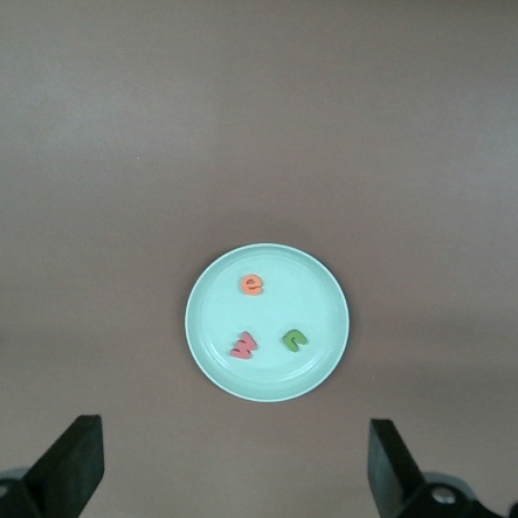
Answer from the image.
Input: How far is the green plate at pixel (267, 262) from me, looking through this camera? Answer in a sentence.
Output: The distance from the camera to the green plate at pixel (267, 262) is 55.4 cm.
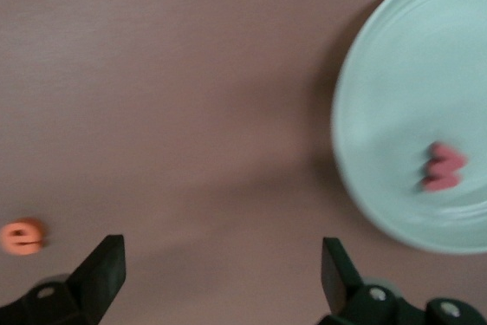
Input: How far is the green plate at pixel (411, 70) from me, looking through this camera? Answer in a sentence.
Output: The distance from the camera to the green plate at pixel (411, 70) is 22.6 cm.
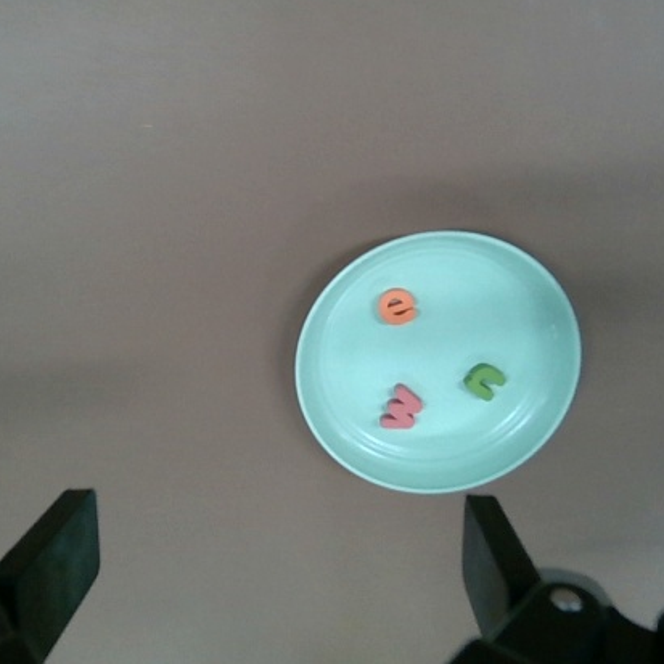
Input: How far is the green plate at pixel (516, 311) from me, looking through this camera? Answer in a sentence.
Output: The distance from the camera to the green plate at pixel (516, 311) is 43.9 cm.
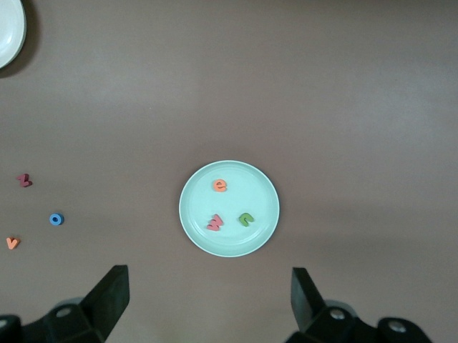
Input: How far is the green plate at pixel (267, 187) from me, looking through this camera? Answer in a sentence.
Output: The distance from the camera to the green plate at pixel (267, 187) is 54.9 cm.
